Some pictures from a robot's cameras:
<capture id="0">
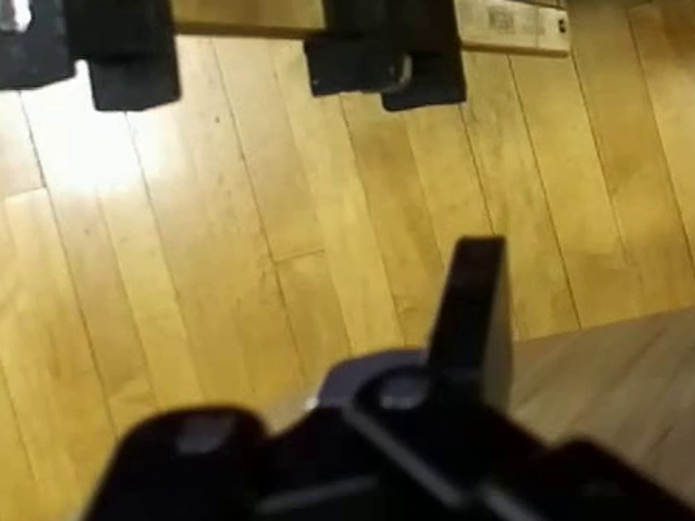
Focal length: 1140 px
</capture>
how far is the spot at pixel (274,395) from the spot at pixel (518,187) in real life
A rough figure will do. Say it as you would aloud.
Thirty-two centimetres.
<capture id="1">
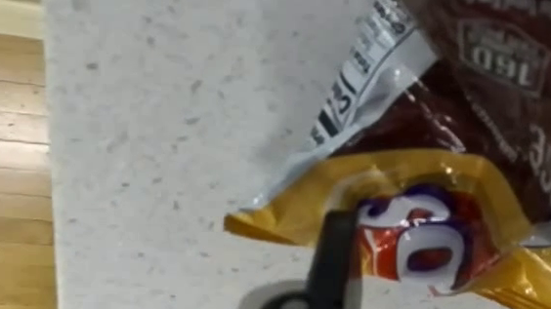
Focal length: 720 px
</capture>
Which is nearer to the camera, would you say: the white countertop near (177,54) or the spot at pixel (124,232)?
The white countertop near (177,54).
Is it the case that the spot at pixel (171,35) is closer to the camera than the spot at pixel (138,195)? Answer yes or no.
Yes.
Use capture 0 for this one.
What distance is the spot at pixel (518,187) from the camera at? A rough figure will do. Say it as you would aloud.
Ninety-nine centimetres.
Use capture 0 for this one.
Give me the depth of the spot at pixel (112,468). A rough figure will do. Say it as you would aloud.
Eleven centimetres.
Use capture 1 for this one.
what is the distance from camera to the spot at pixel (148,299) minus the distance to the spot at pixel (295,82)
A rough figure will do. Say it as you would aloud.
Five centimetres.
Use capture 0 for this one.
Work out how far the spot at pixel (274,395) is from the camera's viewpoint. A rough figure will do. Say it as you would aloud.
One hundred fourteen centimetres.
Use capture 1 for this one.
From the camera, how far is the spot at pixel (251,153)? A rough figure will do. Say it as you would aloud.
Nineteen centimetres.
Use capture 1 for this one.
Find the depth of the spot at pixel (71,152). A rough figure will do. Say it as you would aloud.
Nineteen centimetres.
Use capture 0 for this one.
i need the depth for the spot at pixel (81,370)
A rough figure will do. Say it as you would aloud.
One hundred twenty-three centimetres.
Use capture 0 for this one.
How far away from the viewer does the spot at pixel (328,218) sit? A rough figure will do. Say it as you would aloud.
One hundred eight centimetres.
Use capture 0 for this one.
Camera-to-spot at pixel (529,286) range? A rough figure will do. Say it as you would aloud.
One hundred centimetres.
